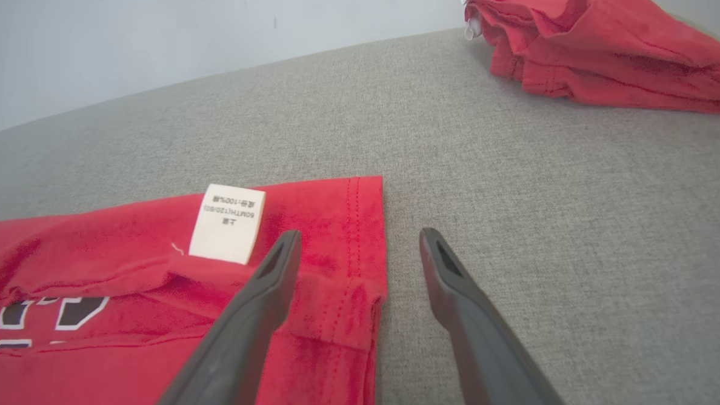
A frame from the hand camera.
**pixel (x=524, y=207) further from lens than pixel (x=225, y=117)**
No.

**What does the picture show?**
A gripper with two dark fingers is over a grey fabric surface, next to a red garment with a white label, with more bunched red fabric farther back.

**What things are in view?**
A red garment with a white label, a bunched piece of red fabric, a grey fabric surface, a pale wall-like background and two gripper fingers.

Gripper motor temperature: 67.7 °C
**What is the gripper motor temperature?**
The gripper motor temperature is 67.7 °C.

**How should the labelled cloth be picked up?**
Pinch a folded edge of the fabric gently and lift slowly, without pulling on the label.

